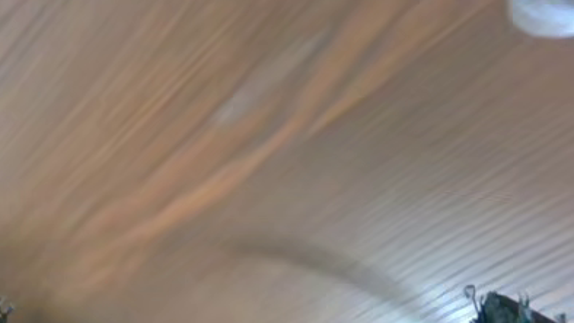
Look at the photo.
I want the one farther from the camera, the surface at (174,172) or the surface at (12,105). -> The surface at (12,105).
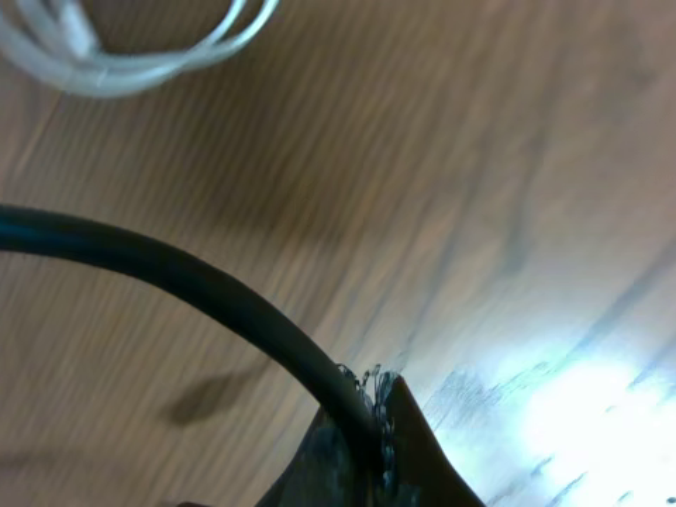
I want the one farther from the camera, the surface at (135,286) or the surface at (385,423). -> The surface at (135,286).
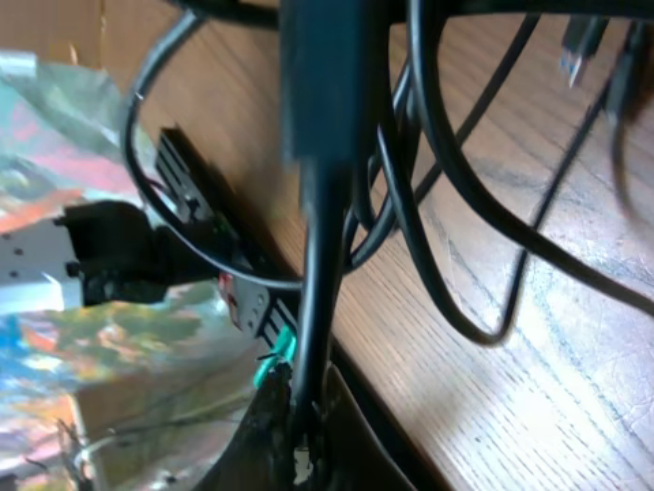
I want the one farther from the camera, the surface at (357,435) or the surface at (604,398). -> The surface at (604,398).
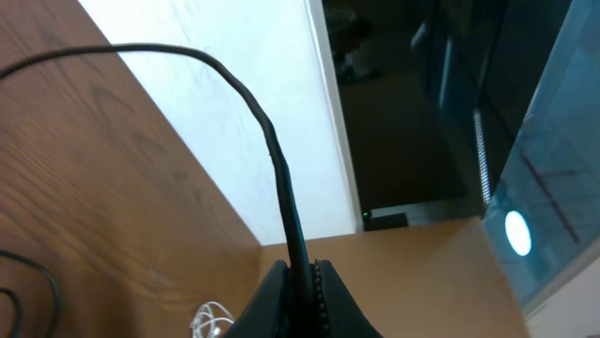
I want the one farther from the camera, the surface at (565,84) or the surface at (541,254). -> The surface at (541,254).
